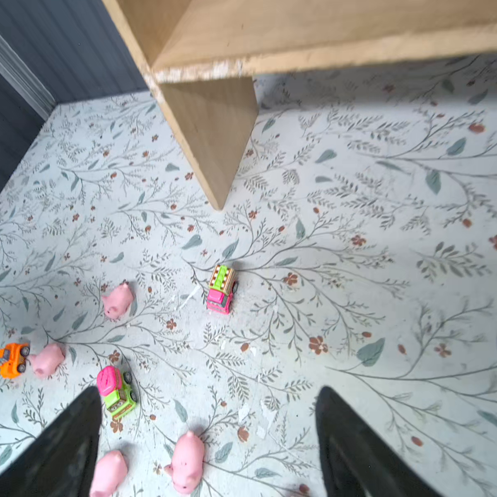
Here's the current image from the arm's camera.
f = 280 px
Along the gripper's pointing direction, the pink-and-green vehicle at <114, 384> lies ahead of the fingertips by 158 mm.
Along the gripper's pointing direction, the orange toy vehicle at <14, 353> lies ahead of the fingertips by 239 mm.
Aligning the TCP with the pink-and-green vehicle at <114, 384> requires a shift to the left.
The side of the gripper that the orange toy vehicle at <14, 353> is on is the left.
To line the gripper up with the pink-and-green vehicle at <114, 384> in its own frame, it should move 106 mm left and 195 mm down.
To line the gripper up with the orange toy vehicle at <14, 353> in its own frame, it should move 281 mm left and 235 mm down.
